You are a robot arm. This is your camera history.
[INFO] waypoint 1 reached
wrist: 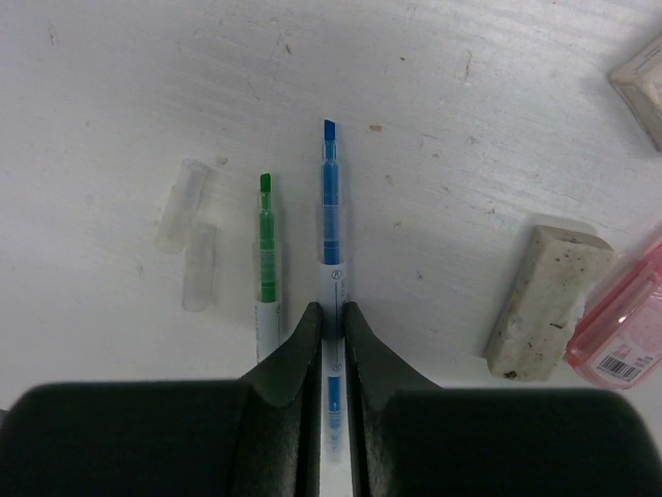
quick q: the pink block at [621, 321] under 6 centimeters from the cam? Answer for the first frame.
no
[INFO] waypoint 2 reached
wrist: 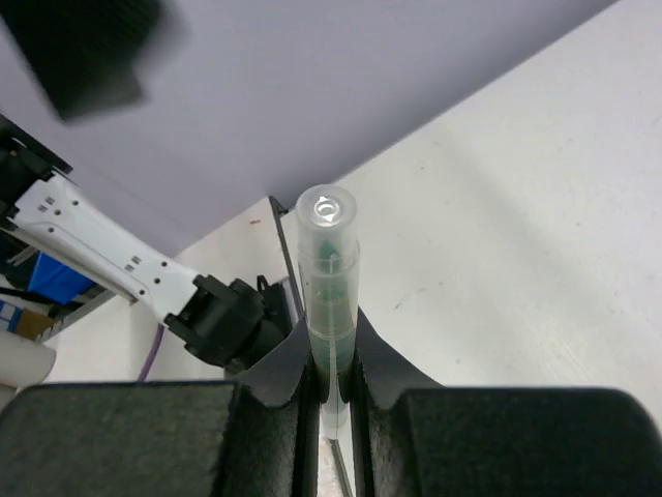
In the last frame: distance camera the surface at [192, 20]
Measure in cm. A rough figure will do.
50 centimeters
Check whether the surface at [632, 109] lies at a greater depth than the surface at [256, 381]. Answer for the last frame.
yes
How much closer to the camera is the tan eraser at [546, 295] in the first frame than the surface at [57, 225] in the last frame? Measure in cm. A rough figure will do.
26 centimeters
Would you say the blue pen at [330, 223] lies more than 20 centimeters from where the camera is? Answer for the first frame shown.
no
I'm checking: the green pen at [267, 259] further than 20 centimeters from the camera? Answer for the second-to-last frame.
no
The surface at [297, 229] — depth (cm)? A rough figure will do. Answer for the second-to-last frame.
14 centimeters
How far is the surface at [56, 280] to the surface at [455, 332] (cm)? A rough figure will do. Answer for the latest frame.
91 centimeters
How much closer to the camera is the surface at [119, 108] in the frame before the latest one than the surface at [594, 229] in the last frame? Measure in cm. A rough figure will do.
28 centimeters
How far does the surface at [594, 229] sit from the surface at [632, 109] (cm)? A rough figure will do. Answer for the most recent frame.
17 centimeters
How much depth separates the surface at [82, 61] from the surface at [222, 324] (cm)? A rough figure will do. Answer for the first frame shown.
4 centimeters
